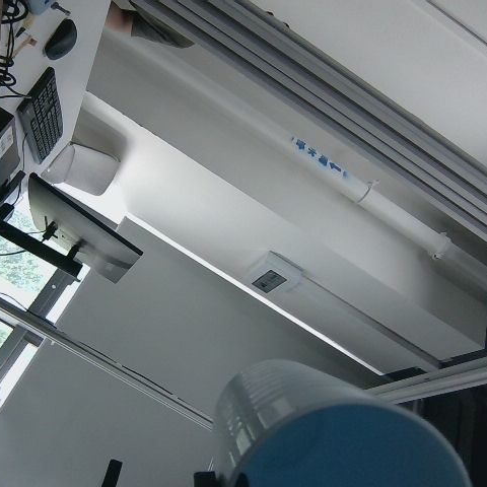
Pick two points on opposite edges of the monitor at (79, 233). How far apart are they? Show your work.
True size ≈ 32.2 cm
Opposite edges: (29, 193), (126, 271)
Size in pixels = √((126 − 29)² + (271 − 193)²) = 124 px
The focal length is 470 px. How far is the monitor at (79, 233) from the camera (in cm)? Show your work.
Depth = focal length × true size / size in pixels = 470 × 32.2 / 124 = 122.0 cm
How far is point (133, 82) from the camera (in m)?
2.506
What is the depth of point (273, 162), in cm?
261.1
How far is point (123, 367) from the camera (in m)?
1.485
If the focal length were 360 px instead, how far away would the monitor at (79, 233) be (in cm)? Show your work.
Depth = focal length × true size / size in pixels = 360 × 32.2 / 124 = 93.5 cm
